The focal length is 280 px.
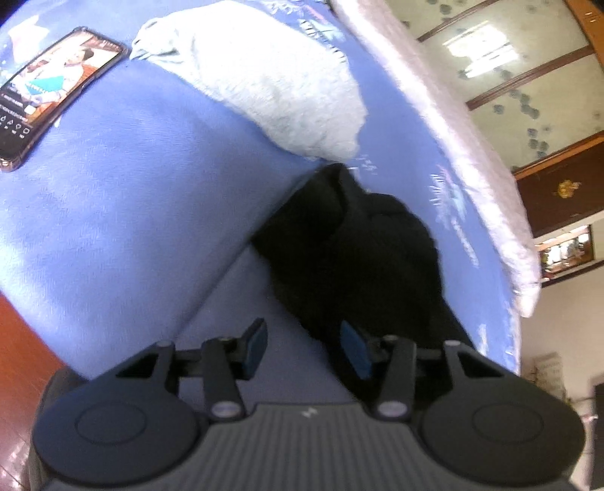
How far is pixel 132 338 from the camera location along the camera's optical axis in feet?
0.403

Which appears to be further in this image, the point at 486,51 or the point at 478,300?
the point at 486,51

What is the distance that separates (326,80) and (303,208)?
154mm

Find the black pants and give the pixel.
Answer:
(362, 249)

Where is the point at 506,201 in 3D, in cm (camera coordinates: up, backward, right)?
(24.6, -96.4, 83.9)

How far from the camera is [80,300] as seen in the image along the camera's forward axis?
0.108 m

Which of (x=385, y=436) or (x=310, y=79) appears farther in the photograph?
(x=310, y=79)

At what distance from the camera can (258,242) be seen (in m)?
0.189

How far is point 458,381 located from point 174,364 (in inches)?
3.51

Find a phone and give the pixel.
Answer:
(49, 94)

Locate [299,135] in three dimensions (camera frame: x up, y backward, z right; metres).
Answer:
(0.113, -0.240, -0.009)

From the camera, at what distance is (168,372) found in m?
0.073

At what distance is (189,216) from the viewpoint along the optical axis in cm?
16.5

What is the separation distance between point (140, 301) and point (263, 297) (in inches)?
3.21

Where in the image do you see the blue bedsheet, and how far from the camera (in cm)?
[125,196], 13.7 cm

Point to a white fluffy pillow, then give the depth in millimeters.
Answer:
(279, 79), 213 millimeters

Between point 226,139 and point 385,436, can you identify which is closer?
point 385,436

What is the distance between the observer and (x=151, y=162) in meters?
0.155

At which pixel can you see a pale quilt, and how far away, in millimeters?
(453, 125), 735 millimeters

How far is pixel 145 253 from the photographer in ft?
0.456

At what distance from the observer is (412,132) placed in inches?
22.50

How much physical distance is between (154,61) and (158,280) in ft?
0.620
